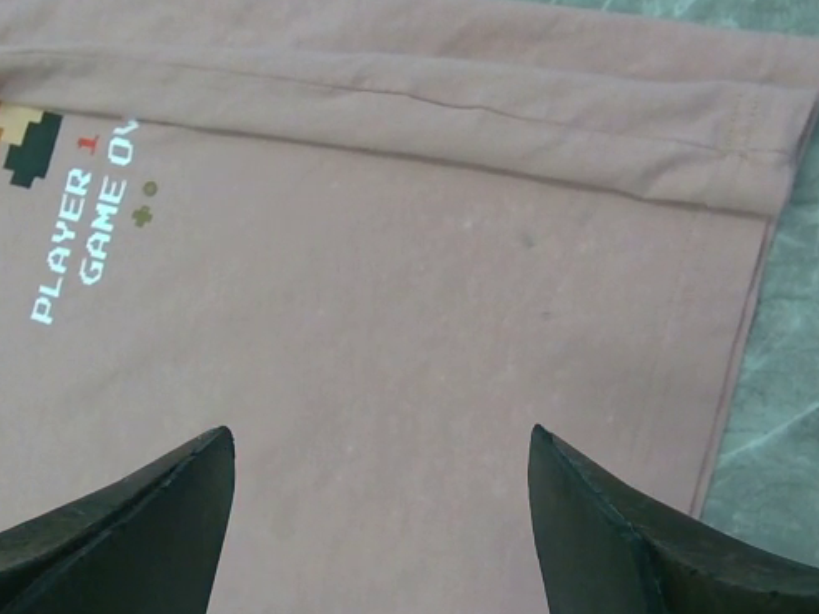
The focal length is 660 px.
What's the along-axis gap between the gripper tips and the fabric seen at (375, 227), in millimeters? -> 149 millimeters or so.
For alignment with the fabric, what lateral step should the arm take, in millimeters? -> Something like 7 millimeters left.
